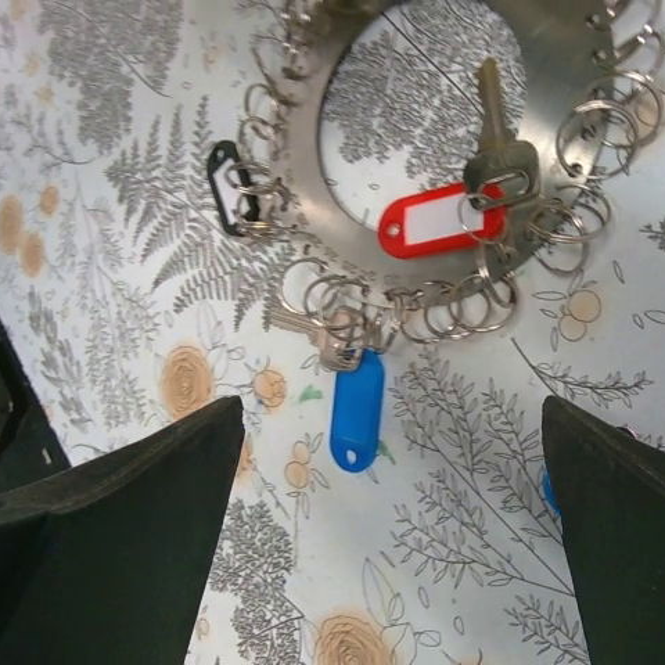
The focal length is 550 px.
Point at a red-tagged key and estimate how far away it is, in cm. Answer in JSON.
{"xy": [420, 225], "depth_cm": 19.1}
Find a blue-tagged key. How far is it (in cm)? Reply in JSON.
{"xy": [359, 388], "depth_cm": 20.8}
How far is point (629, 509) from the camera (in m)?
0.09
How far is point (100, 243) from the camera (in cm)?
30.9
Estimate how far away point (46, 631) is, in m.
0.07
